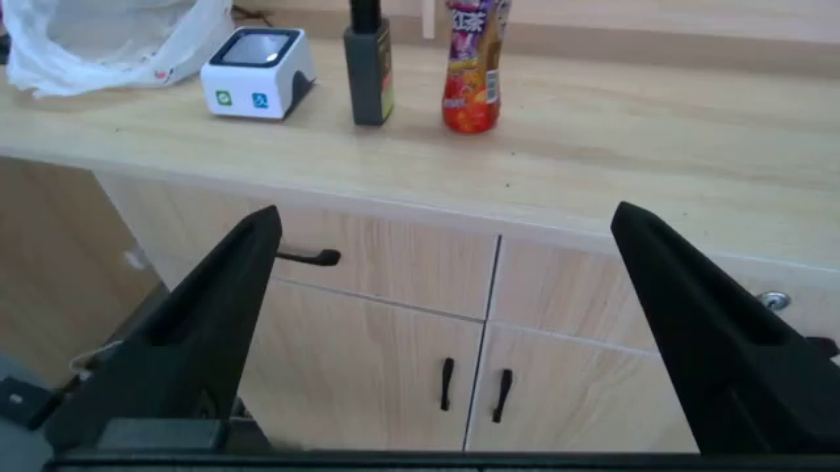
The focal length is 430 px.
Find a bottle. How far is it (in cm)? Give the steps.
Pixel: (467, 92)
Edges: (447, 64), (497, 67)
Apparent size = sqrt((497 - 447)^2 + (67 - 64)^2) = 50 px
Real size: about 5.0 cm
Depth = focal length * real size / apparent size = 430 * 5.0 / 50 = 43.0 cm
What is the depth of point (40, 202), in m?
1.16
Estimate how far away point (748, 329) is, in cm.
8.0
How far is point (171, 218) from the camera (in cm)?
49.3
